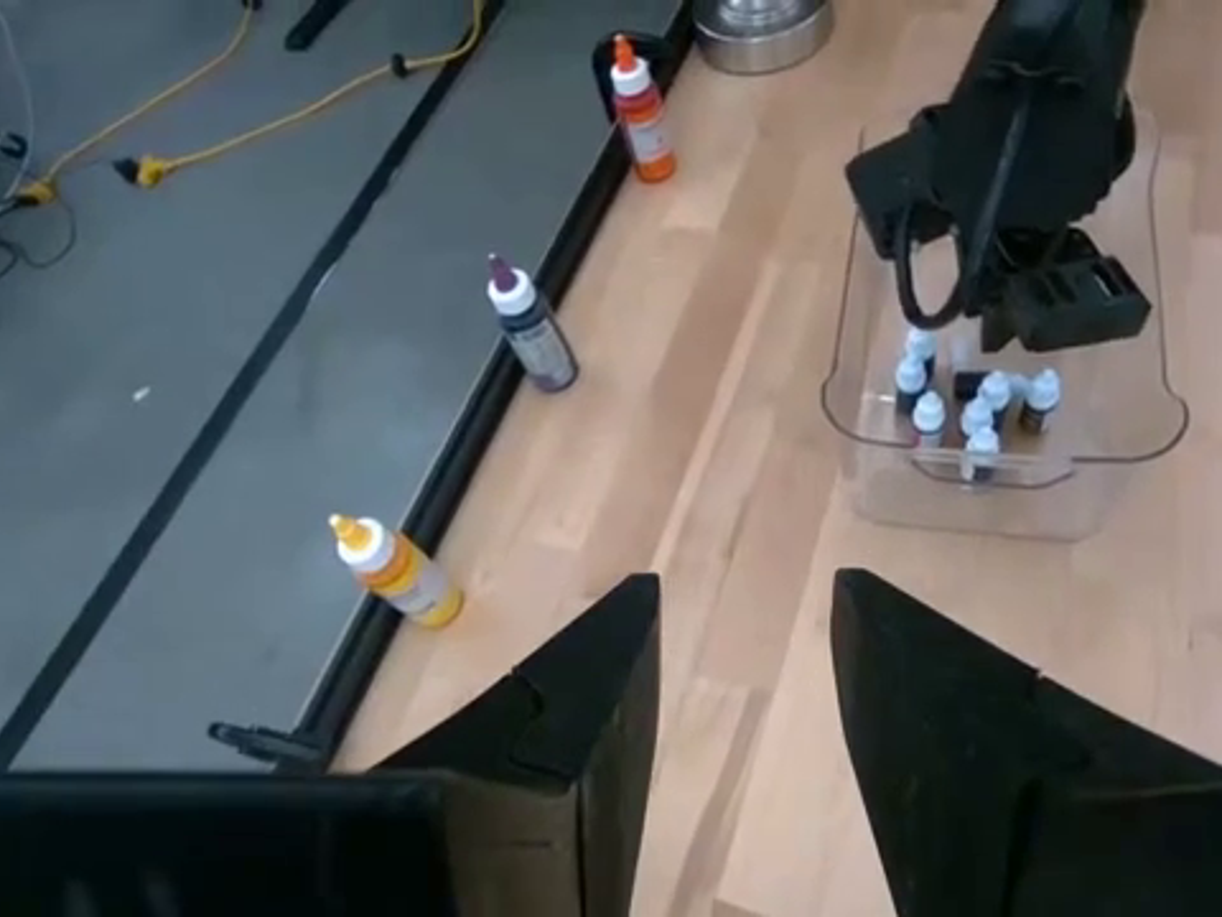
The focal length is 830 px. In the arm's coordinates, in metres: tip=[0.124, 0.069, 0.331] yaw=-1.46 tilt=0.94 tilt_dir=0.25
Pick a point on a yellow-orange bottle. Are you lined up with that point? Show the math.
Yellow-orange bottle: at (385, 561)
Going straight down, the gripper lands at: (842, 897)
Error right in the picture: about -0.225 m
Error up in the picture: about 0.160 m
Picture right, in the arm's axes = (cos(yaw), sin(yaw)) = (cos(-1.46), sin(-1.46)) = (0.111, -0.994)
Picture up, in the arm's axes = (-sin(yaw), cos(yaw)) = (0.994, 0.111)
Move = error right * picture right + error up * picture up = -0.225 * (0.111, -0.994) + 0.160 * (0.994, 0.111) = (0.134, 0.241) m
Target = tip + move = (0.124, 0.069) + (0.134, 0.241) = (0.258, 0.310) m
Distance to move = sqrt(0.134^2 + 0.241^2) = 0.276 m
Lined up (within 0.02 m)? 0.276 >= 0.02, so no
